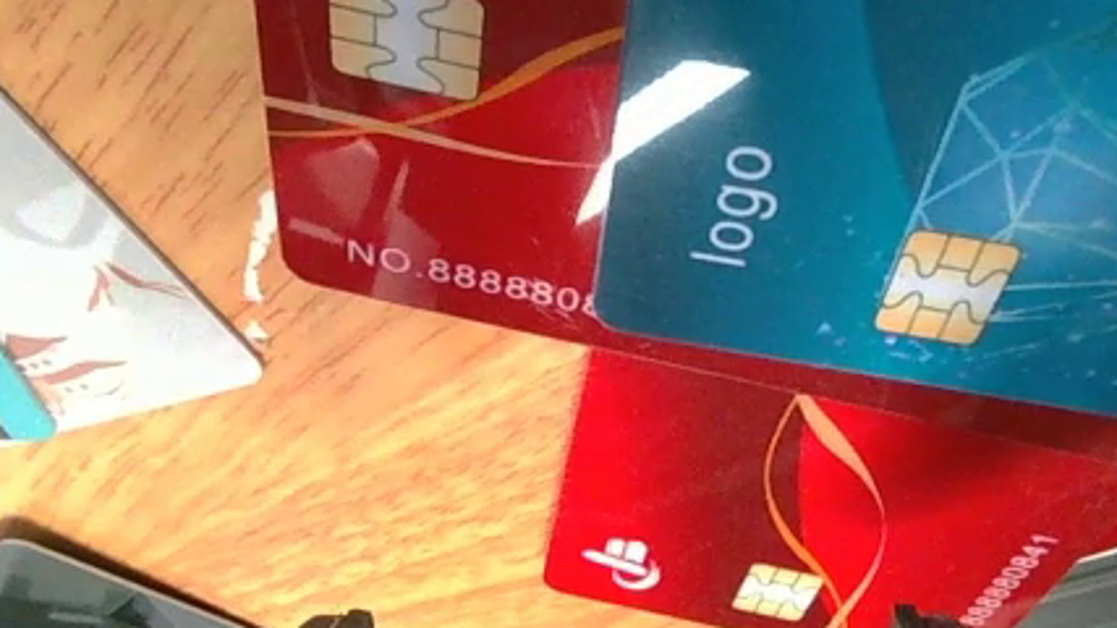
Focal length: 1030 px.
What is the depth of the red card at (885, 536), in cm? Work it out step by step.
Physical span ≈ 5.5 cm
Opposite edges: (566, 468), (1060, 574)
Span in pixels = √((1060 - 566)² + (574 - 468)²) = 505 px
Depth = focal length × physical span / span in pixels = 1030 × 5.5 / 505 = 11.2 cm
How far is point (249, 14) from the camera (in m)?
0.075
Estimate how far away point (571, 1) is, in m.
0.069
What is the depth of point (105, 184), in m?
0.089
